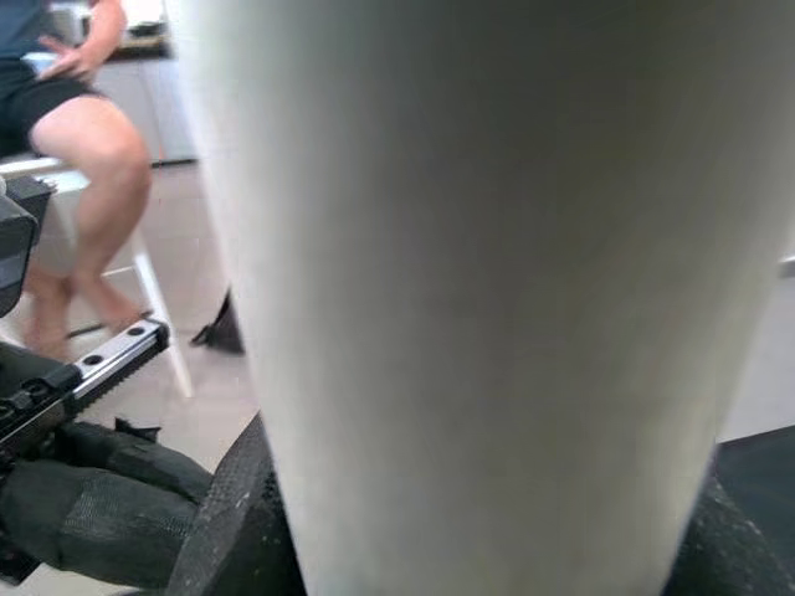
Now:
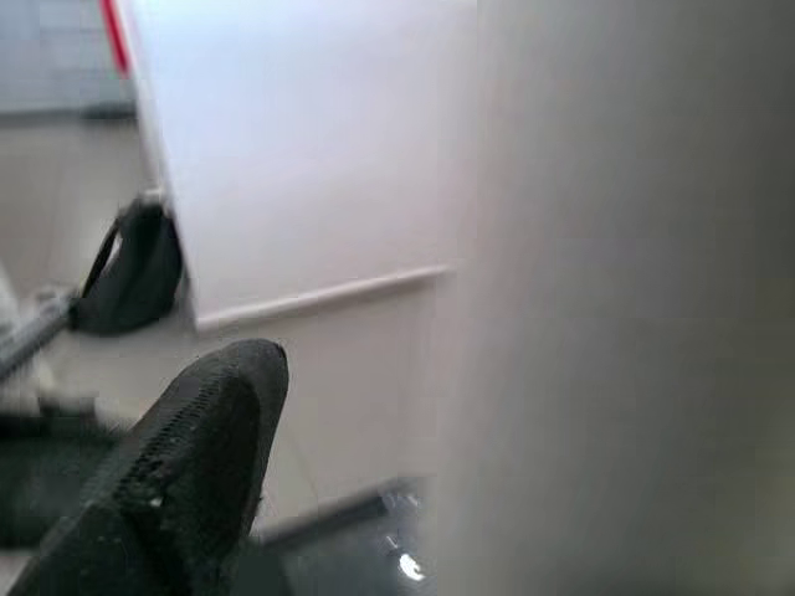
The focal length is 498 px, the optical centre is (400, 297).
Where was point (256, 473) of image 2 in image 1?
on the gripper
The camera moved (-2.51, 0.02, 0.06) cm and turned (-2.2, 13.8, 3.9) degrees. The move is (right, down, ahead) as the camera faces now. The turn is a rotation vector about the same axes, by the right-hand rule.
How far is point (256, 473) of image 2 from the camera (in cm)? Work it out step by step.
Same point in image 1: it moves with the camera, so can't triangulate
Estimated depth ~ 7.9 cm
